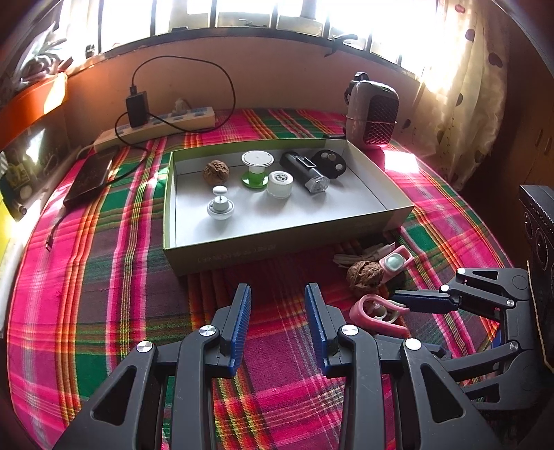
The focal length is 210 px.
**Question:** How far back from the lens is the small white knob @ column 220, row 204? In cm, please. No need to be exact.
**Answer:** 18 centimetres

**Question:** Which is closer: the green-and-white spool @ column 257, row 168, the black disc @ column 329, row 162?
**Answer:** The green-and-white spool

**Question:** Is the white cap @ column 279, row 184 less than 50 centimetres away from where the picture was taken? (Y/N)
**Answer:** Y

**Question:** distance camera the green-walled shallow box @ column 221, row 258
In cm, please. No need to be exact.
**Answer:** 15 centimetres

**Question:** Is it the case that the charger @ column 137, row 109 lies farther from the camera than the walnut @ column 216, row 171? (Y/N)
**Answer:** Y

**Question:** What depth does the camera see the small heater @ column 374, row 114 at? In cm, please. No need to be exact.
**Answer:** 29 centimetres

